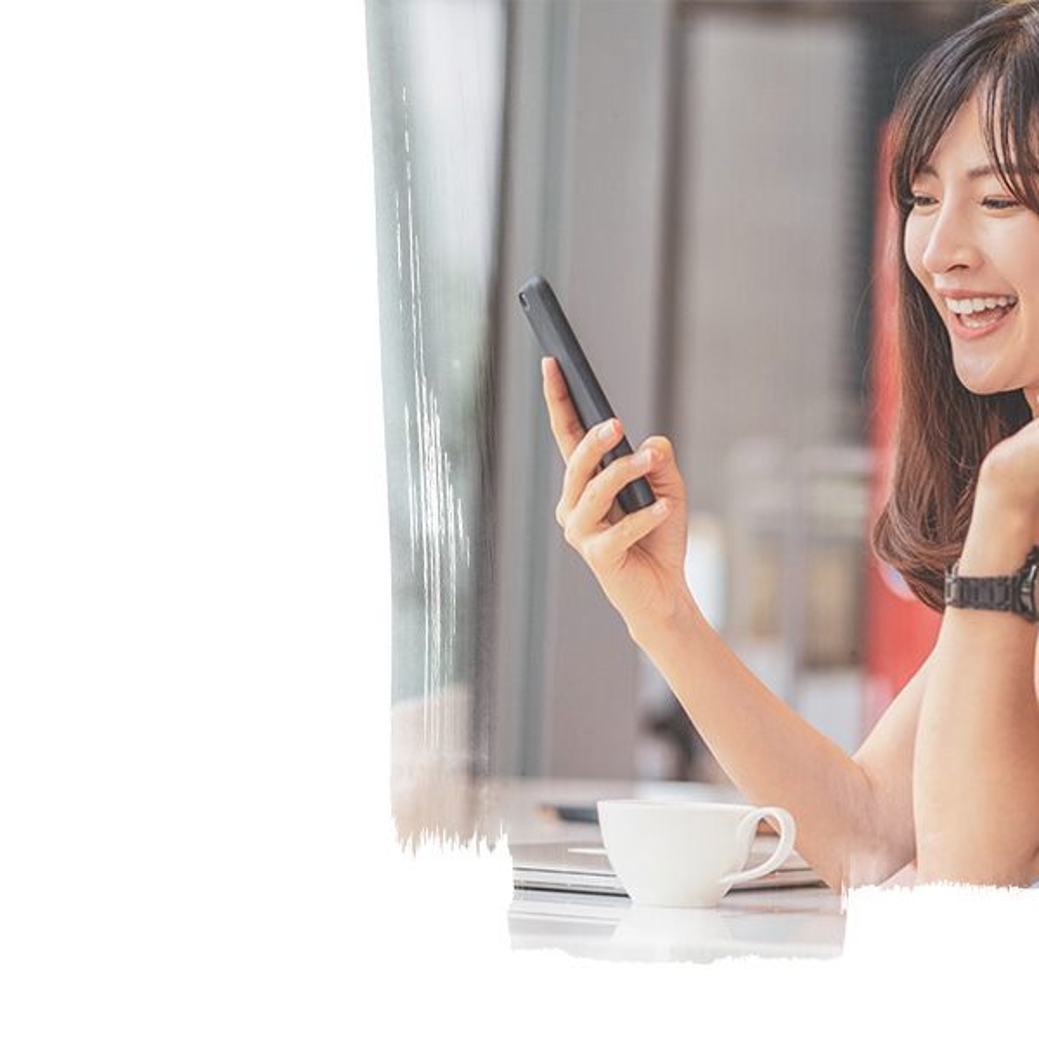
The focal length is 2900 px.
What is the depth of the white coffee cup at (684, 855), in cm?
177.2
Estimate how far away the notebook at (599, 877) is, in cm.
189.7
